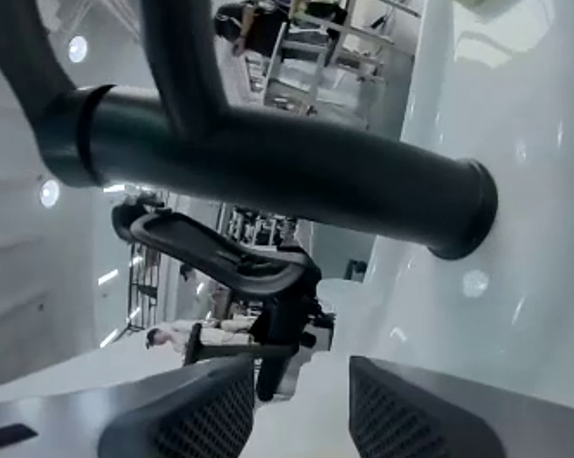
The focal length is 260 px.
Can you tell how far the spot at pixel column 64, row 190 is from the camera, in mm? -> The depth is 4974 mm.
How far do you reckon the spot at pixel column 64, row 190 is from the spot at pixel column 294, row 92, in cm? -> Straight line: 611.3 cm.
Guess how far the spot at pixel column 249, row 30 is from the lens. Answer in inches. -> The depth is 69.1 in.
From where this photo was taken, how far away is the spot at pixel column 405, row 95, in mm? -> 1195 mm from the camera.
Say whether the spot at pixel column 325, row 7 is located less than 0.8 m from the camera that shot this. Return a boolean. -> false
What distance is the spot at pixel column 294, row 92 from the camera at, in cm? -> 174.4 cm, roughly.
